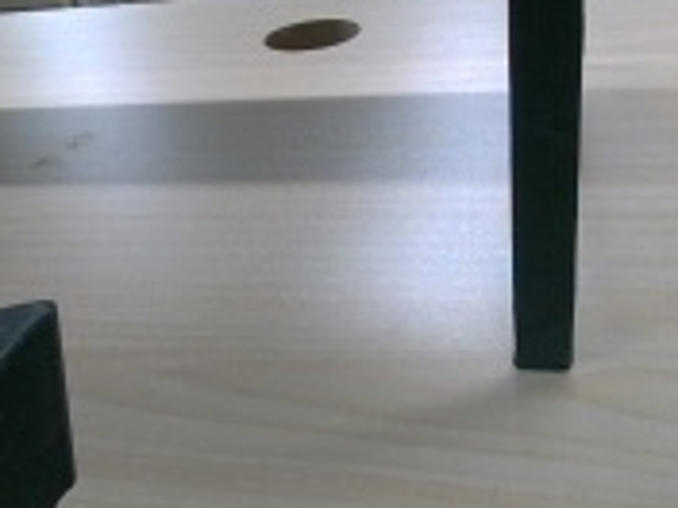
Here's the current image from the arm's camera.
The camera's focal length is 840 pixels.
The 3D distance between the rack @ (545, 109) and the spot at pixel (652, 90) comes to fourteen centimetres.
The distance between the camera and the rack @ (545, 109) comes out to eleven centimetres.
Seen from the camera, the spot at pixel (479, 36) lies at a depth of twenty-eight centimetres.
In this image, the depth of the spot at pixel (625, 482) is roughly eleven centimetres.
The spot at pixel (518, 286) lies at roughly twelve centimetres from the camera.
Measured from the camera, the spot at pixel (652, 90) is twenty-three centimetres away.
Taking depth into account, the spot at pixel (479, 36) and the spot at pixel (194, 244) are fourteen centimetres apart.
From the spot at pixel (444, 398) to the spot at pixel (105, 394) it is six centimetres.
